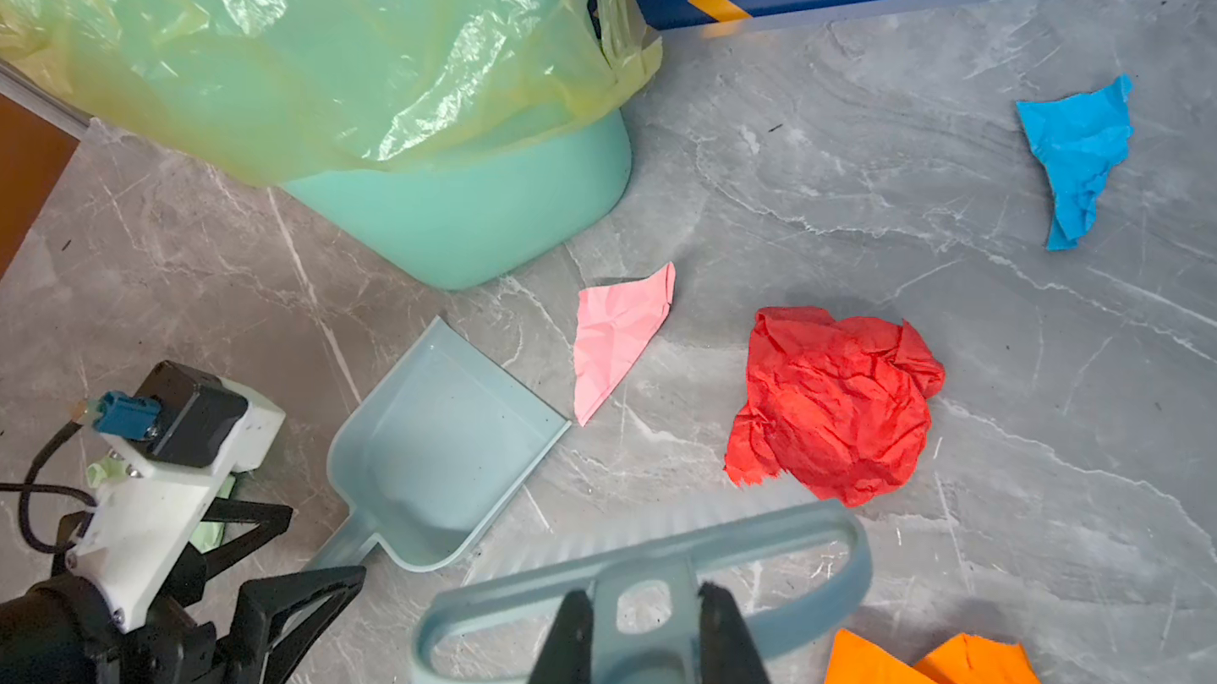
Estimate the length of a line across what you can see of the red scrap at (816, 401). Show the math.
Actual span ≈ 9.1 cm
Edge pixels: (748, 388), (930, 424)
Span in the image = √((930 − 748)² + (424 − 388)²) = 186 px
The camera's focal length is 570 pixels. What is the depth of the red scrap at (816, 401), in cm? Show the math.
Depth = focal length × actual span / span in the image = 570 × 9.1 / 186 = 27.9 cm
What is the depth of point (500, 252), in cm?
38.0
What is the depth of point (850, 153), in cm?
38.0
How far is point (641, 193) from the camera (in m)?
0.409
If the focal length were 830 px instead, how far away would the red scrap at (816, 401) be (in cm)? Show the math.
Depth = focal length × actual span / span in the image = 830 × 9.1 / 186 = 40.6 cm
